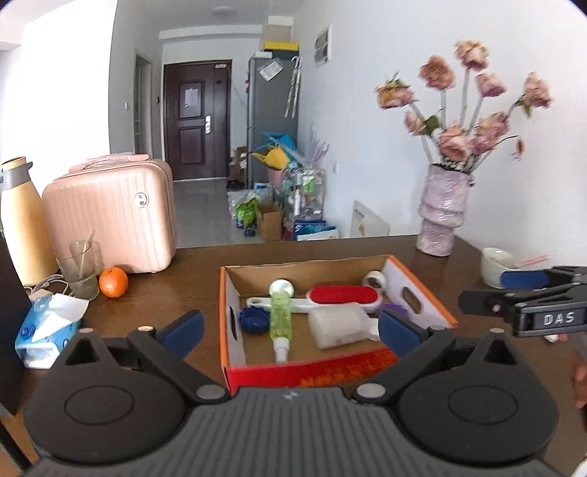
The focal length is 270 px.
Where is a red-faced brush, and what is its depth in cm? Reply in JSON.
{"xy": [343, 295], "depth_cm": 46.4}
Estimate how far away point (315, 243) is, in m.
0.720
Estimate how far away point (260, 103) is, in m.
2.722
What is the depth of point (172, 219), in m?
0.546
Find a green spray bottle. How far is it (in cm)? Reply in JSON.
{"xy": [281, 317], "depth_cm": 40.7}
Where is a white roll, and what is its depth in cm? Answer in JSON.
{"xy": [374, 281], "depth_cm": 51.0}
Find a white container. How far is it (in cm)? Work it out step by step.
Pixel: (338, 327)
Edge pixels: (309, 330), (370, 319)
Span in the image = √((370 − 309)² + (330 − 319)²) = 62 px
True span ≈ 9.5 cm
Distance from the camera = focal length × true span / span in the image = 270 × 9.5 / 62 = 41.4 cm
